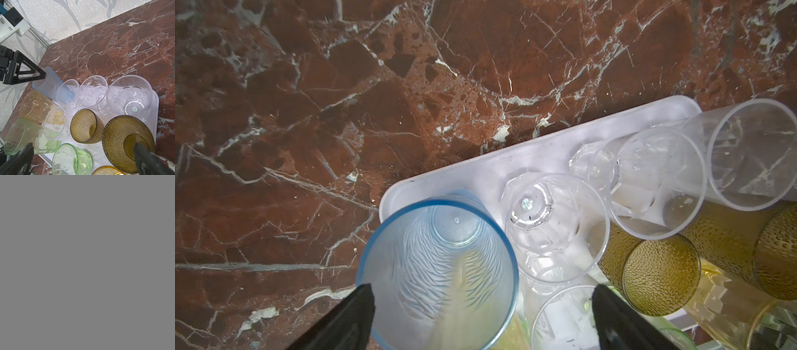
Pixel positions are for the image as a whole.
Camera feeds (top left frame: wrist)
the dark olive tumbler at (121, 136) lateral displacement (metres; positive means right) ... 0.090
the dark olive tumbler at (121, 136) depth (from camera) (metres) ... 0.227
